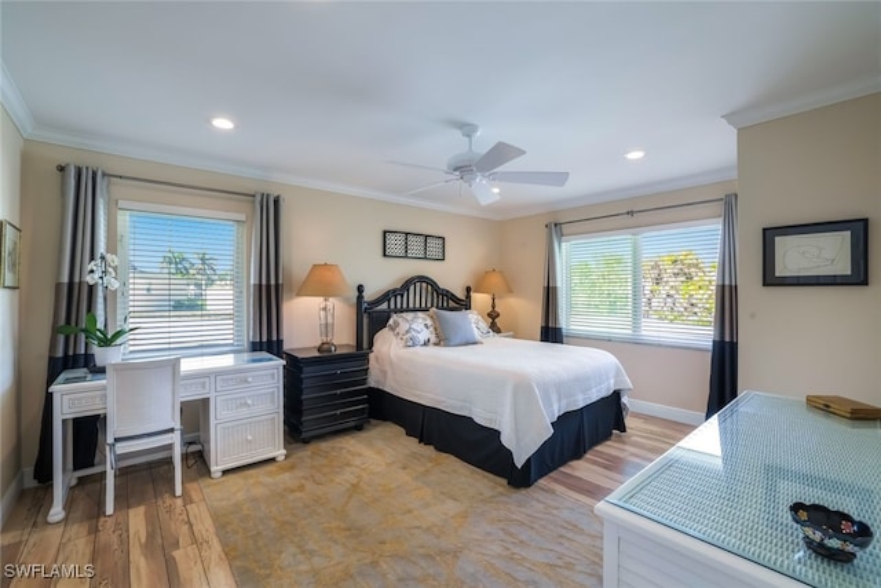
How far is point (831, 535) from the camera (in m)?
0.786
